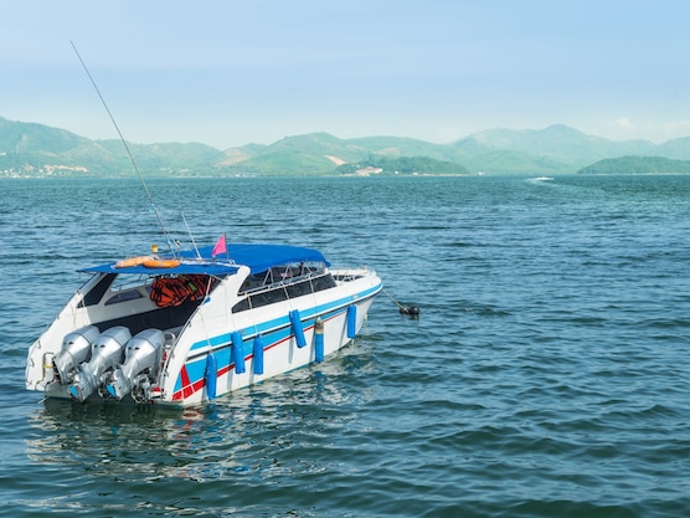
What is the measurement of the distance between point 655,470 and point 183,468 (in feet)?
26.6

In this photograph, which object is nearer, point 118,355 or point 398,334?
point 118,355

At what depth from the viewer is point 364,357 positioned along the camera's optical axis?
22.1 metres

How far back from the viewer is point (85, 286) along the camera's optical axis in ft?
61.8

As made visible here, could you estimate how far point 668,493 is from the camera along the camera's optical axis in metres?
12.9

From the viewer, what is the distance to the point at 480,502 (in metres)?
12.8

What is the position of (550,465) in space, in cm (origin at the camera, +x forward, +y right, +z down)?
(1419, 356, 357)

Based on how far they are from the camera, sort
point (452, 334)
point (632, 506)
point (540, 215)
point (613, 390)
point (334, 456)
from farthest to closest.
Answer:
point (540, 215), point (452, 334), point (613, 390), point (334, 456), point (632, 506)

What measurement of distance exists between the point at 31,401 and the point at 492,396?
1012cm

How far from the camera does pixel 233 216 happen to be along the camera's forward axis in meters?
79.5

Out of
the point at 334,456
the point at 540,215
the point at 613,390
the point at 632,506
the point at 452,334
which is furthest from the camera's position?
the point at 540,215

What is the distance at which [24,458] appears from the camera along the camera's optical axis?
1489cm

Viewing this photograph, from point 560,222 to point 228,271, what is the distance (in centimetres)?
4917

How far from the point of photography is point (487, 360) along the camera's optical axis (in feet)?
69.5

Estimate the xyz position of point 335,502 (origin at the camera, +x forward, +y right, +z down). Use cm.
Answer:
(1308, -15, 387)

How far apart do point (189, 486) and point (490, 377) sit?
28.3 feet

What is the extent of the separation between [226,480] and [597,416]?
7517 mm

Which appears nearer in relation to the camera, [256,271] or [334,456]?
[334,456]

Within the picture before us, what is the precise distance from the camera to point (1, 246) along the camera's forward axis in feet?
159

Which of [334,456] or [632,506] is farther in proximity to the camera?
[334,456]

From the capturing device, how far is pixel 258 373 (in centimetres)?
1879

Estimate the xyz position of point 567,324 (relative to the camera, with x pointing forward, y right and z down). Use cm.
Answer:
(2491, 678, 200)

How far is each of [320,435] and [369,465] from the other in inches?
75.2
